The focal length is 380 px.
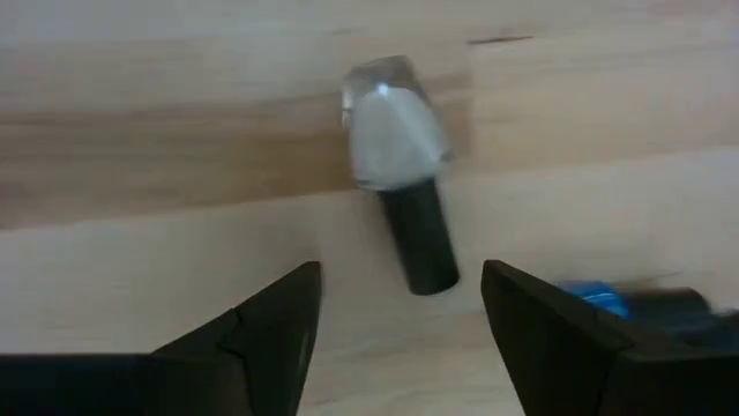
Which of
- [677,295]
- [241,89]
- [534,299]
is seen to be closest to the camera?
[534,299]

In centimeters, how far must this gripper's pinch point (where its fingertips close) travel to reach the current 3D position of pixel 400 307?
1.5

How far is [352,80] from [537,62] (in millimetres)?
59

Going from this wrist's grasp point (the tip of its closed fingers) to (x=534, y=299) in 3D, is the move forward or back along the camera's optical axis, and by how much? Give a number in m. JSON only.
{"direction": "back", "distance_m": 0.031}

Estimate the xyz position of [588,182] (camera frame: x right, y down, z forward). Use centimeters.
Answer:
(7.3, -1.0, 12.5)

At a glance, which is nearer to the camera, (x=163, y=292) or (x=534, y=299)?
(x=534, y=299)

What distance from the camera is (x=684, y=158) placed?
0.430ft

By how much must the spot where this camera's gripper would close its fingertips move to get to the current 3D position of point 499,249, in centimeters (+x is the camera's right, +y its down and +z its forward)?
(3.2, -0.7, 1.3)

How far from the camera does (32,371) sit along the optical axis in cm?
3.4

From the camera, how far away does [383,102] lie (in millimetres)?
88

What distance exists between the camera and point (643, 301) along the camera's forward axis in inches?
4.87

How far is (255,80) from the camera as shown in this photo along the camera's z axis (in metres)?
0.099

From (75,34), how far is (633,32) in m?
0.159

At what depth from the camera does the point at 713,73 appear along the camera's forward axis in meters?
0.127

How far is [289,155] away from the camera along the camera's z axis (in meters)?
0.105

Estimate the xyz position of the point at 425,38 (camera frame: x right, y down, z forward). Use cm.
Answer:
(1.5, -4.9, 10.6)

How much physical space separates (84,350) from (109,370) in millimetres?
91

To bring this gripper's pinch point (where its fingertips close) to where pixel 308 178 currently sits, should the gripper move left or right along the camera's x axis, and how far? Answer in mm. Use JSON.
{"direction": "left", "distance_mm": 28}

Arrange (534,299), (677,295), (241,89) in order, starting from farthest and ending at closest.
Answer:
(677,295) → (241,89) → (534,299)

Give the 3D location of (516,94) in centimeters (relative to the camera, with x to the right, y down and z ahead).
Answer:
(4.4, -3.6, 11.4)

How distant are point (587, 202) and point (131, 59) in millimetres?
142

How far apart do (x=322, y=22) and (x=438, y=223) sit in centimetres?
6.3

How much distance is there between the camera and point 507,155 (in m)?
0.117

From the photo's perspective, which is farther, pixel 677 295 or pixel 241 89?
pixel 677 295

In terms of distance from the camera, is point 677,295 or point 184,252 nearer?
point 184,252

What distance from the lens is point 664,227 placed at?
0.442 feet

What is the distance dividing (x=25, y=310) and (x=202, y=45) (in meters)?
0.084
